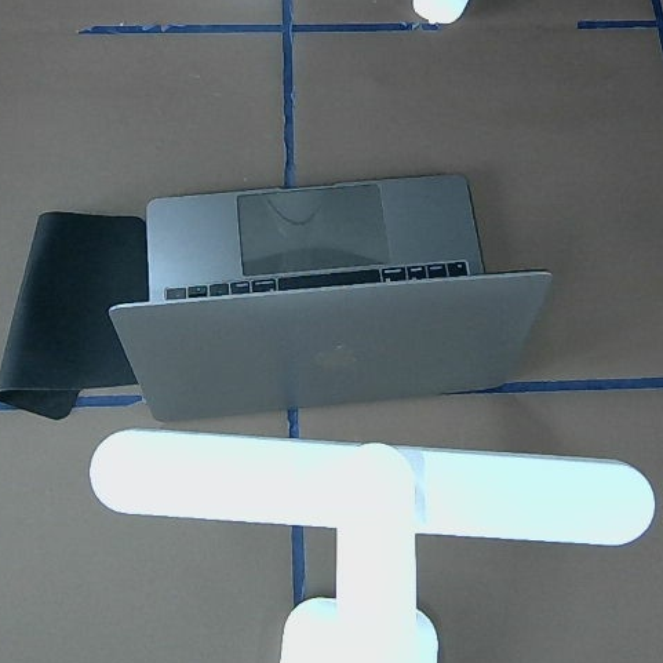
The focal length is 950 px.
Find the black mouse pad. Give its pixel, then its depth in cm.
(64, 341), 83.8 cm
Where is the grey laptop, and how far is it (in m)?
(263, 303), 0.651 m
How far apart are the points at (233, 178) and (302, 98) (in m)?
0.11
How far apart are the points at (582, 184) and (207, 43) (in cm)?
40.7
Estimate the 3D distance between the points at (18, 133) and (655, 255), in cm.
62.7
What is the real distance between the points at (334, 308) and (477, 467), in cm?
21.9
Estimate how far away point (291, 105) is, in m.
0.96
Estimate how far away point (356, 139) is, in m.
0.94
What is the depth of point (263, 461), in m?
0.47
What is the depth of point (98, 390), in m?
0.83
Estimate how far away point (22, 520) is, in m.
0.78
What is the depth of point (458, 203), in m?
0.91
